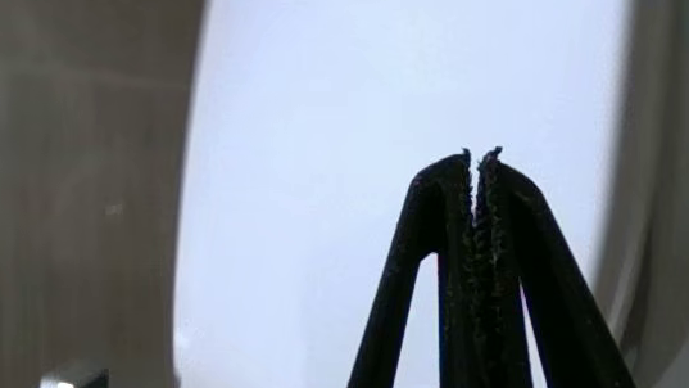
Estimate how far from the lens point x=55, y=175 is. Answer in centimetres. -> 88.1
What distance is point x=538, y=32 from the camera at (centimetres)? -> 41.4
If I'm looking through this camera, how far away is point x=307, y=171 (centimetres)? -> 55.4
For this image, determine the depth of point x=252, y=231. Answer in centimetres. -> 59.2
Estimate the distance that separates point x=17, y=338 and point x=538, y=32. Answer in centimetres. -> 62.7
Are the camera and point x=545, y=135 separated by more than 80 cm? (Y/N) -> N
